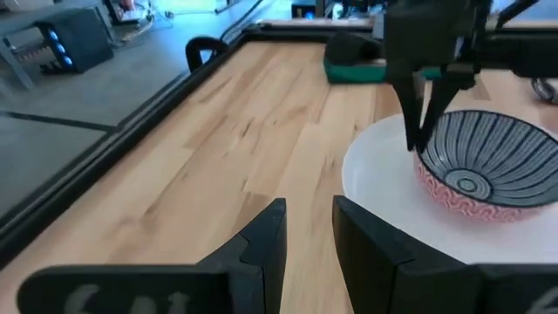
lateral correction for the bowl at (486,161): right
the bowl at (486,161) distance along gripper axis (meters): 0.182
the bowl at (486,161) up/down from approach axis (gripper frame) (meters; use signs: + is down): 0.047
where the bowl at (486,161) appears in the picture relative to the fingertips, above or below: above
